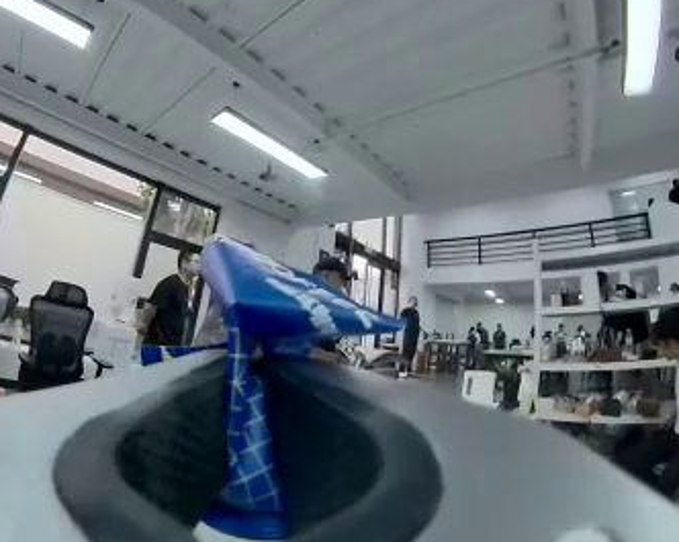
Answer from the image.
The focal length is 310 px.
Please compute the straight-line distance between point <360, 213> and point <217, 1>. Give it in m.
3.194 m
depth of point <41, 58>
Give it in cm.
138.9 cm
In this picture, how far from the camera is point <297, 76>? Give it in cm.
195.3 cm
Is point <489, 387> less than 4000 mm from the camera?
yes
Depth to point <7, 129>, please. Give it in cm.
173.2 cm
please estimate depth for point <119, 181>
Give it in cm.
291.1 cm
